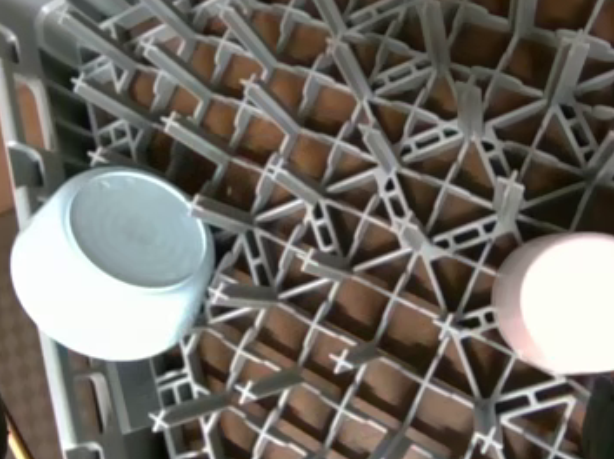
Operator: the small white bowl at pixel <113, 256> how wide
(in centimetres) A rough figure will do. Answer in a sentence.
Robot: The estimated width of the small white bowl at pixel <113, 256> is 10 cm.
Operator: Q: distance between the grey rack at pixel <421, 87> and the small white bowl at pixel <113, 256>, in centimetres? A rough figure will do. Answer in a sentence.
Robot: A straight line from the grey rack at pixel <421, 87> to the small white bowl at pixel <113, 256> would be 22 cm long.
